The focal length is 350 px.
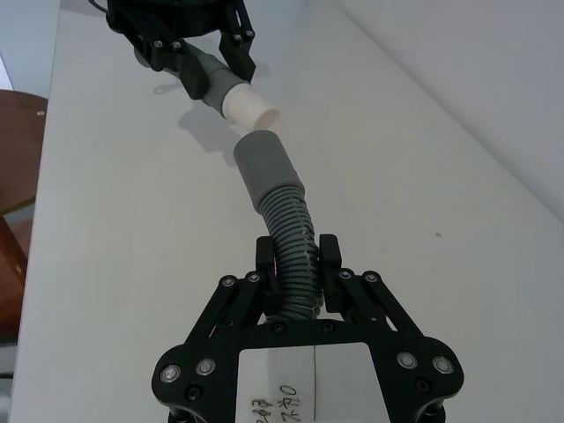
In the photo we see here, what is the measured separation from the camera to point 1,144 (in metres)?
1.132

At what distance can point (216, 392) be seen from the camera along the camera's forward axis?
0.098m

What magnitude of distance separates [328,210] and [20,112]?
1.423 meters

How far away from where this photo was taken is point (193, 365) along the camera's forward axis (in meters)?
0.107

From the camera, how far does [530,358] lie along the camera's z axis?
235 millimetres

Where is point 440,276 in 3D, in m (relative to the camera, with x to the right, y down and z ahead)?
(0.123, 0.051, 0.271)

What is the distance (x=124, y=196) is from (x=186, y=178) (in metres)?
0.054

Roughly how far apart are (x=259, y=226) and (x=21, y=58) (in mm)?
2009

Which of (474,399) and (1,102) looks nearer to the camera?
(474,399)

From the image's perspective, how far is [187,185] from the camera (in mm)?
308

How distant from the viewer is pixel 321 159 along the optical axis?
0.346 metres

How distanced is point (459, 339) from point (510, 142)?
10.66 inches

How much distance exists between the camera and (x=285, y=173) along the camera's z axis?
0.176 metres

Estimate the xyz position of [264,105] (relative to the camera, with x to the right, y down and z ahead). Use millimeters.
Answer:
(-10, -58, 190)

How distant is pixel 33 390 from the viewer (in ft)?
0.638

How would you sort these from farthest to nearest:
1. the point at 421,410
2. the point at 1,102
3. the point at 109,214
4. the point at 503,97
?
the point at 1,102
the point at 503,97
the point at 109,214
the point at 421,410

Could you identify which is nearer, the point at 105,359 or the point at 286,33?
the point at 105,359

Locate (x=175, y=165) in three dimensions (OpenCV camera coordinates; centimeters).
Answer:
(-10.1, -4.3, 32.3)

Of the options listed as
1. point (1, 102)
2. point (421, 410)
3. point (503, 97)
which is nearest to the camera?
point (421, 410)

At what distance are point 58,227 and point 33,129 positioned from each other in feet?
3.957

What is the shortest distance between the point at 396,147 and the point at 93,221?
298 mm

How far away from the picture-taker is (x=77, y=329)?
22.0 cm

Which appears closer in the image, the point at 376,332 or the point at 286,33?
the point at 376,332
